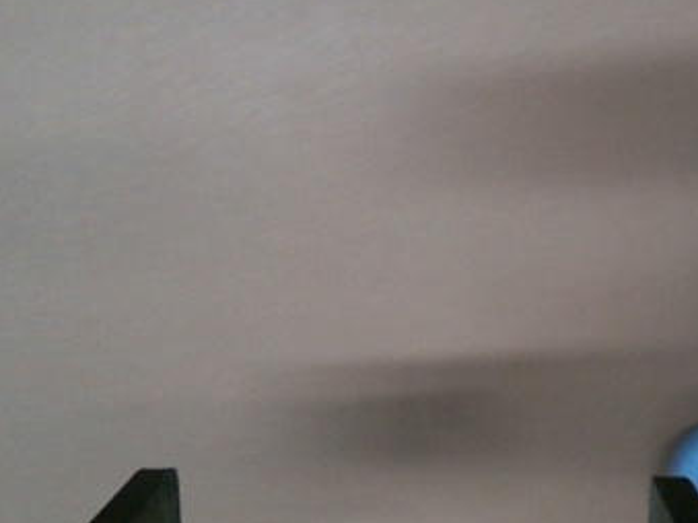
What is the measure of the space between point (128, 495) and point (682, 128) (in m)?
0.14

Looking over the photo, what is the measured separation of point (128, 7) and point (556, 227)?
124mm

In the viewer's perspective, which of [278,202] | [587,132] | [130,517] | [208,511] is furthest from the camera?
[208,511]

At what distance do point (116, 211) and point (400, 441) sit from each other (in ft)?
0.33

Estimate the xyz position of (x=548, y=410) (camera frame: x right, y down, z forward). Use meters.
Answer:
(0.053, 0.040, 0.211)

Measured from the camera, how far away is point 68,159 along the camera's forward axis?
0.736ft

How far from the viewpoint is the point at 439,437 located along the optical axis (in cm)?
21.9

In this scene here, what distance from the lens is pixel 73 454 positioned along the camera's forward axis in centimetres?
24.5

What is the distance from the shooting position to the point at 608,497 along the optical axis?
0.21m

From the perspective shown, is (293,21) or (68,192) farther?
(68,192)

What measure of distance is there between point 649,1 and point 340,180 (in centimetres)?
8.9

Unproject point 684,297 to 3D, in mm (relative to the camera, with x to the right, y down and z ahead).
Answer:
(86, 9, 196)

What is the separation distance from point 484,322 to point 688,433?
0.06m

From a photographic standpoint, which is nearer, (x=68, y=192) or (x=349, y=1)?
(x=349, y=1)

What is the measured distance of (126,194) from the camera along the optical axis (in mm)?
223

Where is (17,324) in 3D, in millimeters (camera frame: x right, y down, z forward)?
(-91, 17, 239)

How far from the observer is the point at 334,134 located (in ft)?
0.68

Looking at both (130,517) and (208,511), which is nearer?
(130,517)

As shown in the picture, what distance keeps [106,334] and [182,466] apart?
0.141 feet

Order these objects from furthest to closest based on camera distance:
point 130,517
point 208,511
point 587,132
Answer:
point 208,511 > point 587,132 > point 130,517

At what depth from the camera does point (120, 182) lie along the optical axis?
22.3 cm

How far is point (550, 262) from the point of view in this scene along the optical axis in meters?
0.20

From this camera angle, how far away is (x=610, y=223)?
0.20 metres
